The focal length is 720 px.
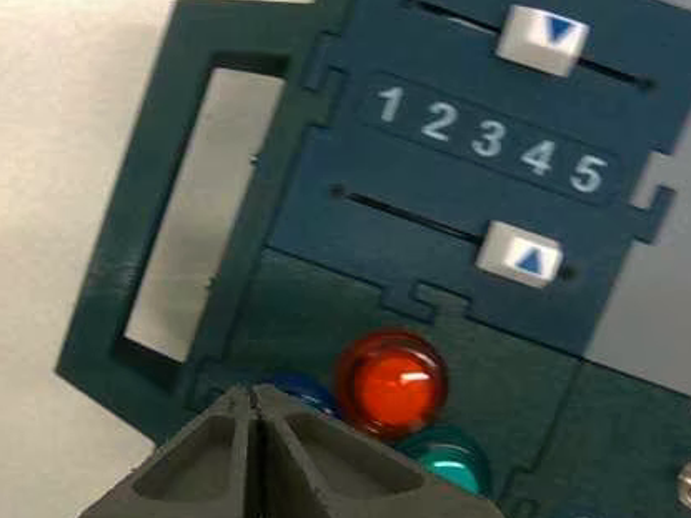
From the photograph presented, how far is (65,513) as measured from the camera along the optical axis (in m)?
0.302

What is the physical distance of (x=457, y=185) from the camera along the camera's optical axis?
0.712 ft

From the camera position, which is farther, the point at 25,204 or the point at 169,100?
the point at 25,204

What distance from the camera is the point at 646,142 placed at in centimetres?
22.2

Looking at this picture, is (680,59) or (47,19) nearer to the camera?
(680,59)

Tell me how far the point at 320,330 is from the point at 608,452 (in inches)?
3.65

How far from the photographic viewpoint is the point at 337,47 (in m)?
0.210

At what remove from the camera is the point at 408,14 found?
21.1cm

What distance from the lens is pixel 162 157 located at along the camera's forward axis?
211mm

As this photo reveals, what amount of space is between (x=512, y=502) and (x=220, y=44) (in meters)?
0.163

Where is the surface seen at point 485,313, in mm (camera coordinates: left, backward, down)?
(-39, -221, 16)

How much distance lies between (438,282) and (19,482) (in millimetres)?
210

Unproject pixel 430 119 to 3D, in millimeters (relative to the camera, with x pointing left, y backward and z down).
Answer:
(-23, -214, -40)

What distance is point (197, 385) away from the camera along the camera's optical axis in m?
0.215

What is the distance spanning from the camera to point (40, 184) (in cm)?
28.4

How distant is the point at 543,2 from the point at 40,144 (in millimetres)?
192

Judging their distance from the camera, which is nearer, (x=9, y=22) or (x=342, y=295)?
(x=342, y=295)

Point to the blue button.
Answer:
(307, 390)
